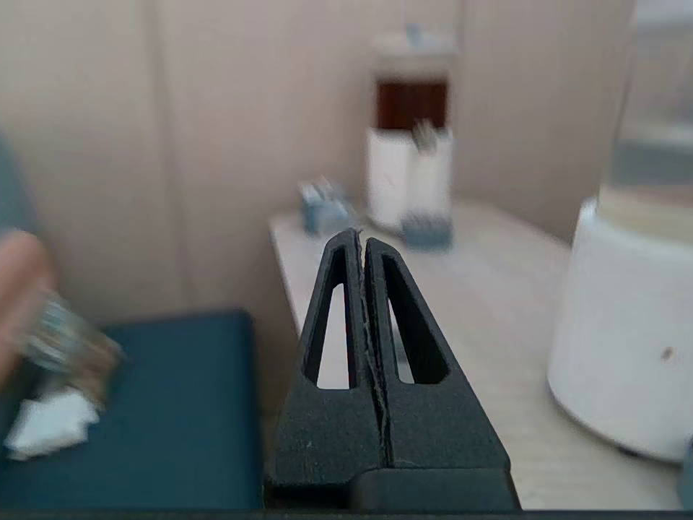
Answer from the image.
Q: What's the depth to the spot at pixel (x=150, y=325), in cm? Leave out the unit.
A: 134.2
Q: Is it the spot at pixel (x=587, y=285) or the spot at pixel (x=341, y=68) that's closer to the camera?
A: spot at pixel (x=587, y=285)
Q: Please tell me the depth of the spot at pixel (x=42, y=31) as seen from the camera. Report lengths in cm. Leave out the unit.
A: 109.1
Q: Work out which of the spot at pixel (x=324, y=72) and the spot at pixel (x=676, y=248) is closer to the camera.
A: spot at pixel (x=676, y=248)
Q: How far from the camera would you say the spot at pixel (x=119, y=113) is, in cm? Leave out the unit.
A: 119.8
Q: how far is the spot at pixel (x=119, y=113) from the spot at pixel (x=587, y=285) in real life
Report lengths in cm. Leave out the unit.
A: 117.4
